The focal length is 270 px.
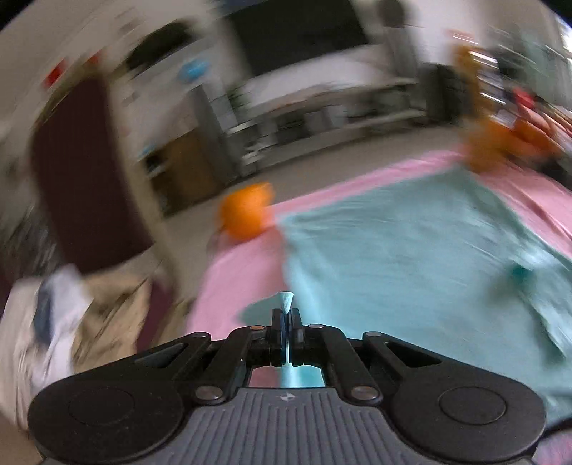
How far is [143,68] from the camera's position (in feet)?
5.786

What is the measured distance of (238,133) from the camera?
6.885ft

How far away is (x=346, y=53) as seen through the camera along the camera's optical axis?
5.880 feet

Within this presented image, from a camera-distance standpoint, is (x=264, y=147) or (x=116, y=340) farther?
(x=264, y=147)

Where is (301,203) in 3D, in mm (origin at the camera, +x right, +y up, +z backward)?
(29, 103, -559)

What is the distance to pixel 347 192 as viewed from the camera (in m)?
0.530

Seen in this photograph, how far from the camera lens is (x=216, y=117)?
79.29 inches

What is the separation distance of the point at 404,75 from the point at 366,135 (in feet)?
2.302

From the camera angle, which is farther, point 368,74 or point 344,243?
point 368,74

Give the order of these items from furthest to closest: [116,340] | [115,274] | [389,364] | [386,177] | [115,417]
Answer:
[386,177], [115,274], [116,340], [389,364], [115,417]

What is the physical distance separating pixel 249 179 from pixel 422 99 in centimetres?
171.5

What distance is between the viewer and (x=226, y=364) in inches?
2.88

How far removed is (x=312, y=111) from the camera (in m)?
2.041

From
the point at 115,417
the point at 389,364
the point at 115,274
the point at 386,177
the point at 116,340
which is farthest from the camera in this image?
the point at 386,177

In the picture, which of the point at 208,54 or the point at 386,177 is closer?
the point at 386,177

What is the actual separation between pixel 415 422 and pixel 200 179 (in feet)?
7.721

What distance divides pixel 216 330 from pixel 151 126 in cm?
260.3

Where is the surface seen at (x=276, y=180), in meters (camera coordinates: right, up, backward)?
(-0.091, 0.555, -2.029)

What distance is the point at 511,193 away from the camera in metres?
0.332

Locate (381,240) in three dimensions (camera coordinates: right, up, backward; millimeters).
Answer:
(134, 16, -366)

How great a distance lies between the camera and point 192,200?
2267 millimetres

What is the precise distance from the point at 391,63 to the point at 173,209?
8.030 feet

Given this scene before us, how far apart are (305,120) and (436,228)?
6.760 ft
